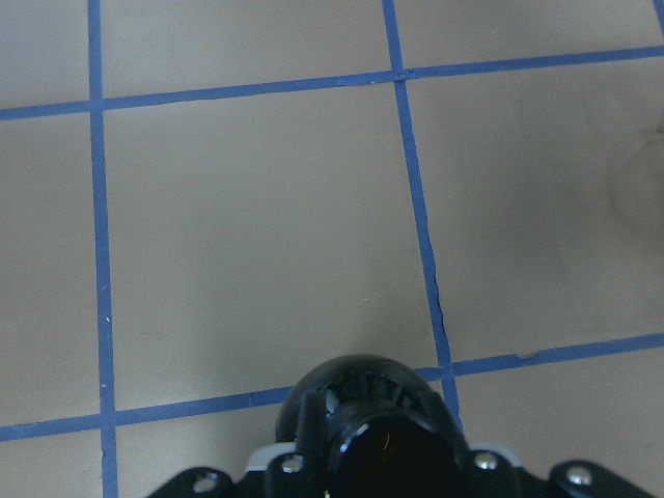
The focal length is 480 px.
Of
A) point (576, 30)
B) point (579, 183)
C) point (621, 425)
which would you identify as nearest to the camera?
point (621, 425)

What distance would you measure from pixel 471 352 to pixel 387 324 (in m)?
0.065

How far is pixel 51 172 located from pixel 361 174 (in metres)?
0.240

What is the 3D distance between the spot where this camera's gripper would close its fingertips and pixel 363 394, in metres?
0.009

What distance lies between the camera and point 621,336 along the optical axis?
36.3 centimetres

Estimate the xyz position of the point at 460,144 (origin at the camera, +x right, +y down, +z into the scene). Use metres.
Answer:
(0.100, -0.084, 0.388)

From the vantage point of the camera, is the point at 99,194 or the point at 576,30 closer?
the point at 99,194

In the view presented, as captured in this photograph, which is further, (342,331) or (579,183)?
(579,183)

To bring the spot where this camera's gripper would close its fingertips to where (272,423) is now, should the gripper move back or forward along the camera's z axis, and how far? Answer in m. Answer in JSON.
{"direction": "forward", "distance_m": 0.180}

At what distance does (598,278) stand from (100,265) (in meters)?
0.379

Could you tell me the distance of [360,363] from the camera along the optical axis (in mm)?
189

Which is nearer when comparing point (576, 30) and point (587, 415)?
point (587, 415)

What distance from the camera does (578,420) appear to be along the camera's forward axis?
13.76 inches

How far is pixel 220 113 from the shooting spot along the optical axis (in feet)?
1.263

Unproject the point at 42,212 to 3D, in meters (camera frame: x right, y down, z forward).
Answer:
(-0.223, -0.027, 0.363)

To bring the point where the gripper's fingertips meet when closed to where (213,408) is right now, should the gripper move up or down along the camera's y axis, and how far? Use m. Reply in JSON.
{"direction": "down", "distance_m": 0.055}

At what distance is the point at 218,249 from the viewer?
36.3 centimetres

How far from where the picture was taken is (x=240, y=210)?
370 mm

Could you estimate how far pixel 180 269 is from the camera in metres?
0.359

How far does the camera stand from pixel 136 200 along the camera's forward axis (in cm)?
36.8

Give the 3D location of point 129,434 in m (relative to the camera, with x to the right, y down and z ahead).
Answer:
(-0.145, 0.130, 0.335)

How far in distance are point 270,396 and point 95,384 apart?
4.87 inches

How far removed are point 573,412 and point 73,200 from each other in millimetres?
406

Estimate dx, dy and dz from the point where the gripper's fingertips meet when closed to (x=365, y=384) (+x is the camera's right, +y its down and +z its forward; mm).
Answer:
(-1, -10, 11)

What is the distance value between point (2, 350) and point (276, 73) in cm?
29.3

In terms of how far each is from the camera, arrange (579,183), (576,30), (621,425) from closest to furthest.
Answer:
1. (621,425)
2. (579,183)
3. (576,30)

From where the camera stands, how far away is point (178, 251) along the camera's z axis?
1.187 feet
